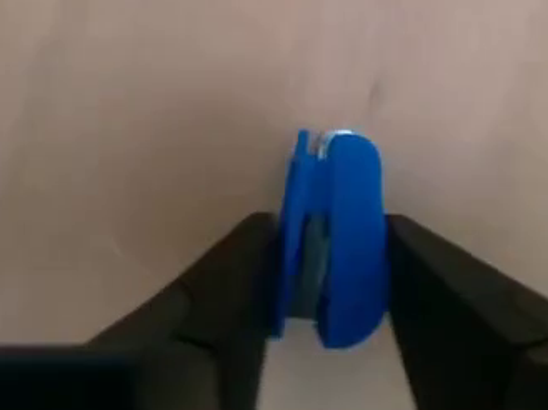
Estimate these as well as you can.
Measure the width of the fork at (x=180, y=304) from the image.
no fork visible
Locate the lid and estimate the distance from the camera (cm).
lid not visible
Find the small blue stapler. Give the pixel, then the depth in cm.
(x=333, y=235), 9.5 cm
